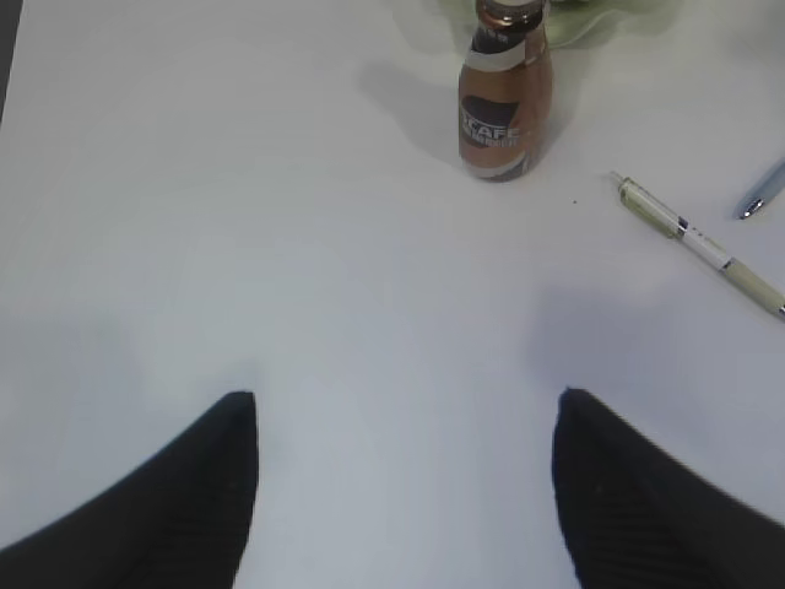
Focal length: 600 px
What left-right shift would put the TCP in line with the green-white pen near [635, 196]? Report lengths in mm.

Approximately 158 mm to the right.

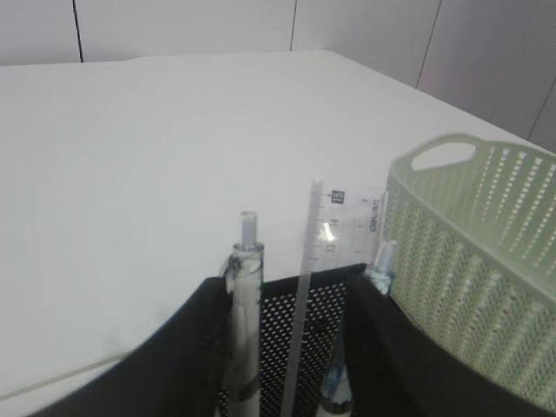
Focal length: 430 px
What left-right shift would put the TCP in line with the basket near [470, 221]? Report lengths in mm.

Approximately 158 mm to the right.

